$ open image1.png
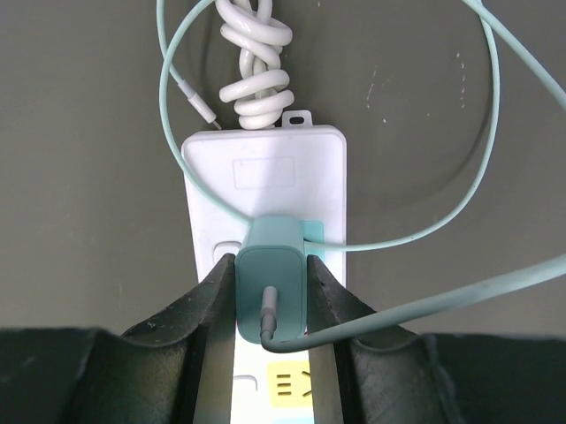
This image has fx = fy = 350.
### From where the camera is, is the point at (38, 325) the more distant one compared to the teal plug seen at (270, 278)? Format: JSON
{"value": true}

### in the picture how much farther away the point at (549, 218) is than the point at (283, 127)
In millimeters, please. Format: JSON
{"value_mm": 35}

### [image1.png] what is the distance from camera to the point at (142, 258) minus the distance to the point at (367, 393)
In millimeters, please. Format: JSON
{"value_mm": 180}

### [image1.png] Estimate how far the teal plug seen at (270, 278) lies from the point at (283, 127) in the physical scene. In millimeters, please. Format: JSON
{"value_mm": 86}

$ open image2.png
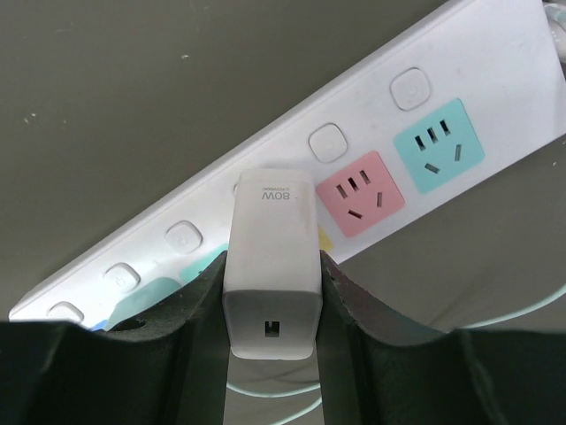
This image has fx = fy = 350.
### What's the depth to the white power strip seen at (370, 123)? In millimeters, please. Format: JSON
{"value_mm": 155}

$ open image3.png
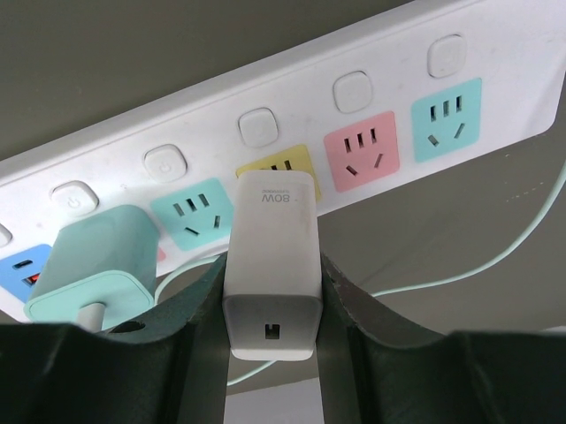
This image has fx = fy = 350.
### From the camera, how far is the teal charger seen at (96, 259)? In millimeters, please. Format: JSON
{"value_mm": 128}

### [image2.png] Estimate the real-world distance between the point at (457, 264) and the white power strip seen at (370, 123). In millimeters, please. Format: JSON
{"value_mm": 122}

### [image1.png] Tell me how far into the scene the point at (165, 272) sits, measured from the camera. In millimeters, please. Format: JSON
{"value_mm": 214}

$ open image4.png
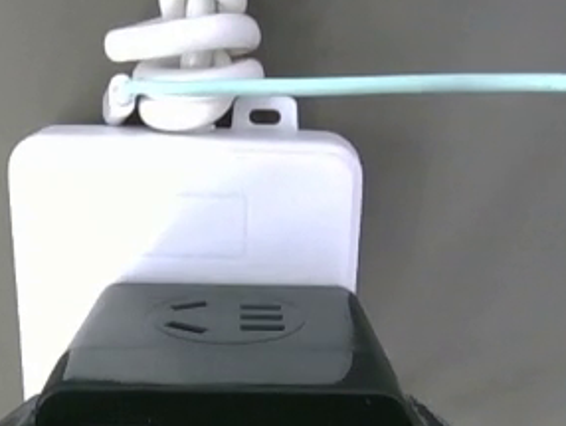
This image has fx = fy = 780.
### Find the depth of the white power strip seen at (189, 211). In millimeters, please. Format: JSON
{"value_mm": 173}

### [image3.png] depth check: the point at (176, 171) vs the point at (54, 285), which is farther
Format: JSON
{"value": "point at (176, 171)"}

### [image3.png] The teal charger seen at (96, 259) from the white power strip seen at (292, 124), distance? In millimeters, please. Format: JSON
{"value_mm": 94}

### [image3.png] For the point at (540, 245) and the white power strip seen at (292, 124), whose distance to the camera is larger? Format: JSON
{"value": "point at (540, 245)"}

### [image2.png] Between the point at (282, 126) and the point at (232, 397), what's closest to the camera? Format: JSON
{"value": "point at (282, 126)"}

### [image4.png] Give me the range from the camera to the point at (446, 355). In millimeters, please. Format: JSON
{"value_mm": 211}

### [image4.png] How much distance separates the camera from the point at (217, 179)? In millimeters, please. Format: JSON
{"value_mm": 172}

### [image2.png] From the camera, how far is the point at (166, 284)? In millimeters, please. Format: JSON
{"value_mm": 182}

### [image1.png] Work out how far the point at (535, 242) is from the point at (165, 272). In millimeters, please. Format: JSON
{"value_mm": 229}

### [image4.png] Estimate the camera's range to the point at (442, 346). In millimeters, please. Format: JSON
{"value_mm": 210}

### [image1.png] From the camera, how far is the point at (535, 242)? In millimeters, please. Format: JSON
{"value_mm": 210}

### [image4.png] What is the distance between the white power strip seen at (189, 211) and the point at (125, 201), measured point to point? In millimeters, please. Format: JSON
{"value_mm": 14}

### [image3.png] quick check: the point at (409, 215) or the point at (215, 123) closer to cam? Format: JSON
{"value": "point at (215, 123)"}

